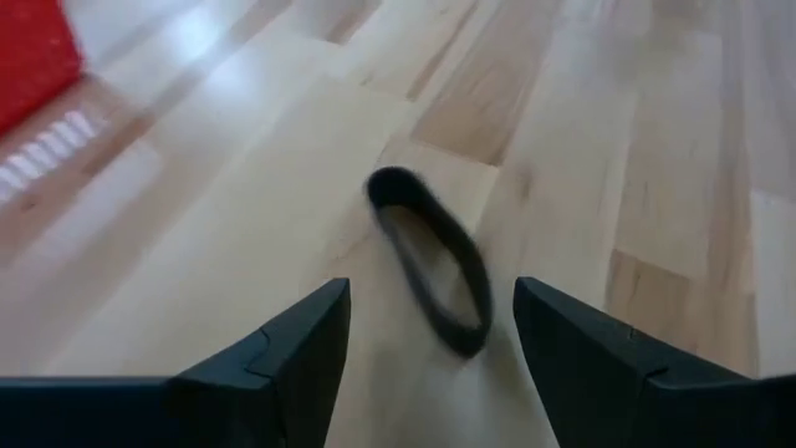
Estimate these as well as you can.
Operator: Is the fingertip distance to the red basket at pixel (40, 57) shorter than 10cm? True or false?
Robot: false
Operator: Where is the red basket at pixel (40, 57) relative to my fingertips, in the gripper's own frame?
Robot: left by 15.1cm, up by 6.4cm and forward by 7.2cm
